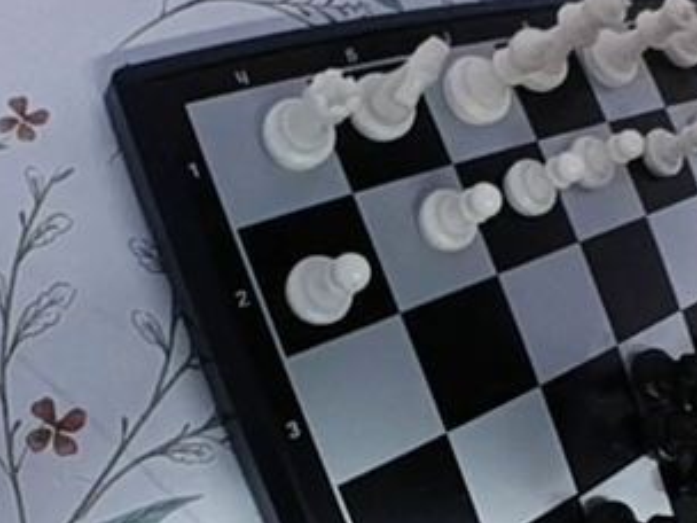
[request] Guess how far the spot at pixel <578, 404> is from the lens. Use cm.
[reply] 20.5
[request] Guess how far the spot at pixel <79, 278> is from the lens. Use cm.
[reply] 17.7
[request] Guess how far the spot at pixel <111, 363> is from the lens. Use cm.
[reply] 17.5
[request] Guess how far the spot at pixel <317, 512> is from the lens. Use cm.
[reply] 17.0
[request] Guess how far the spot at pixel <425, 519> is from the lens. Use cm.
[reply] 17.9
